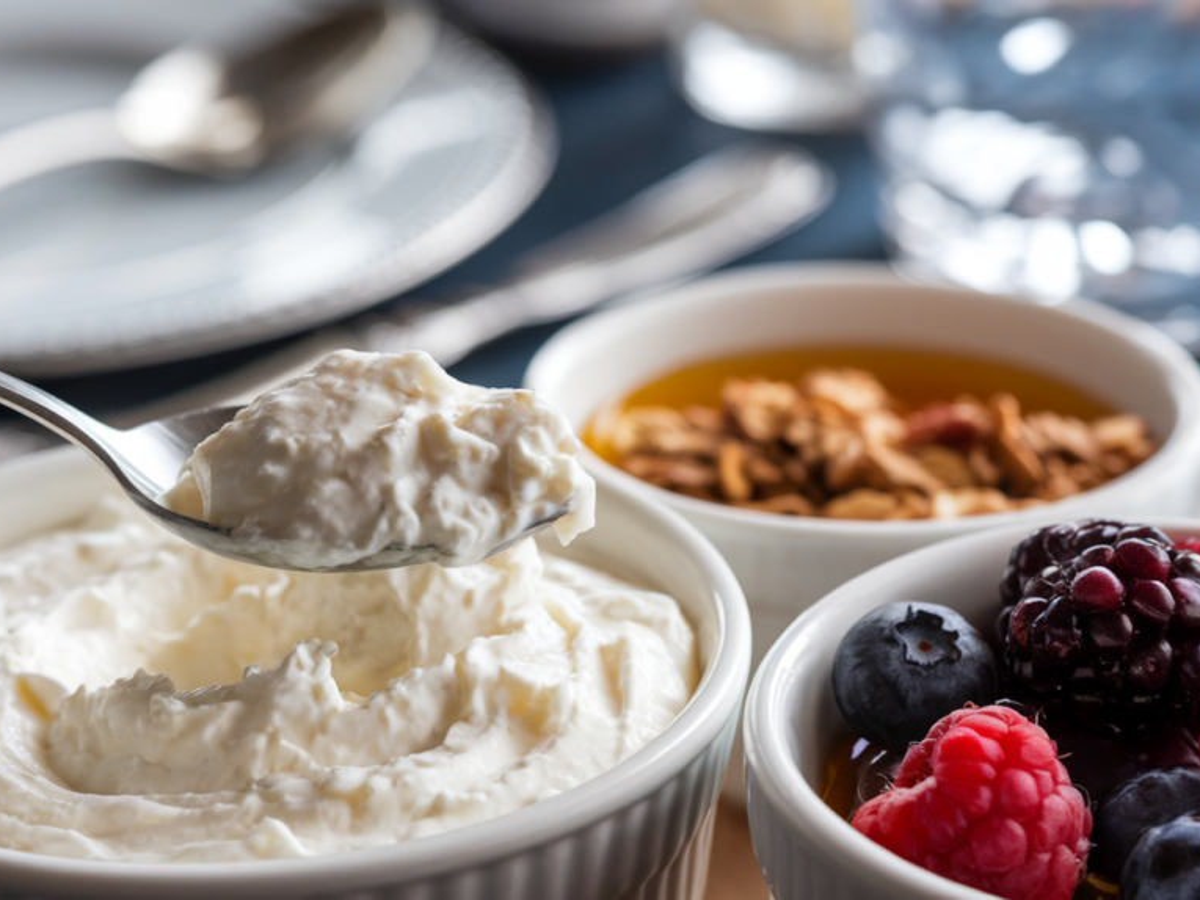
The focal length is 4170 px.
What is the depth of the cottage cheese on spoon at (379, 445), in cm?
40.1
